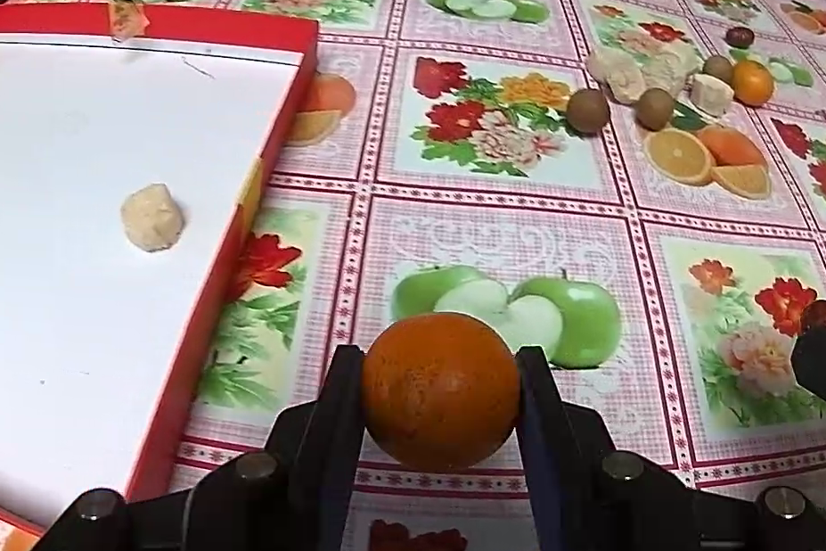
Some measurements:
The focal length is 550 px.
Which side of the orange @ 437,378, right or left in the camera view, faces away from the round brown fruit @ 586,112?
1) left
2) right
Answer: 1)
If you ran a tape measure from the lens to each object, which of the orange @ 437,378 or the round brown fruit @ 586,112 would give the smaller reading?
1) the orange
2) the round brown fruit
Answer: 1)
If you read the image row by row starting at the top edge, which of the round brown fruit @ 586,112 or the orange @ 437,378 comes up first?
1) the round brown fruit
2) the orange
Answer: 1)
If the camera rolled a full turn around its lens axis, which side of the image would the round brown fruit @ 586,112 be on, left or right?
1) right
2) left
Answer: 1)
Consider two claims. First: the orange @ 437,378 is farther from the lens than the round brown fruit @ 586,112. Second: the round brown fruit @ 586,112 is farther from the lens than the orange @ 437,378. Which one is correct, the first claim or the second claim?
1) the second claim
2) the first claim
Answer: 1)
